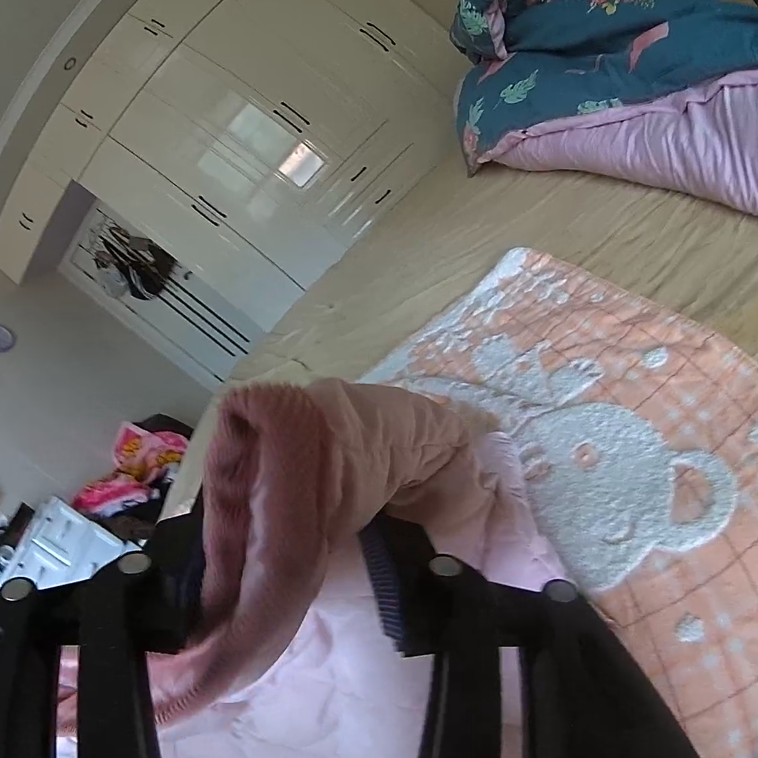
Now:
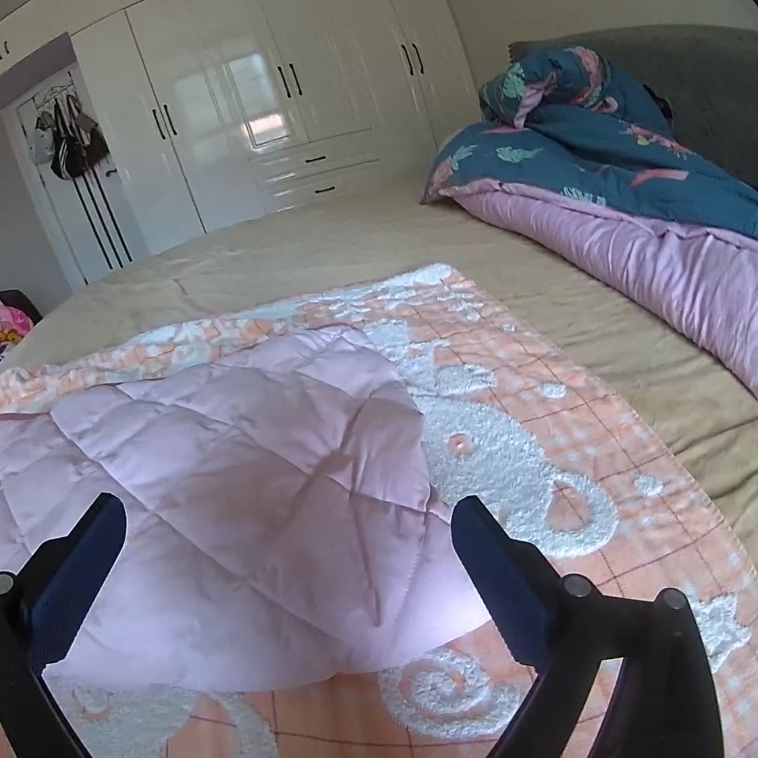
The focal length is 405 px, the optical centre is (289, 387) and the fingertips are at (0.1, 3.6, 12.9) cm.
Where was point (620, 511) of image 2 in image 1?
[739, 478]
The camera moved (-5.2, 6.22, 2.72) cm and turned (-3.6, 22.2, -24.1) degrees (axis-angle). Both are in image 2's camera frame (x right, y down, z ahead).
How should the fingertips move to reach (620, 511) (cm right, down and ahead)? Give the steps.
Match in image 1: (739, 478)
Lens distortion: too large to triangulate
Estimated depth ≈ 19.6 cm
Right of the camera ≈ 22.5 cm
Down from the camera ≈ 8.4 cm
From the fingertips = (right, down, depth) - fingertips = (22.5, 8.4, 19.6) - (0.1, 3.6, 12.9) = (22.4, 4.8, 6.7) cm
Between the fingers? no
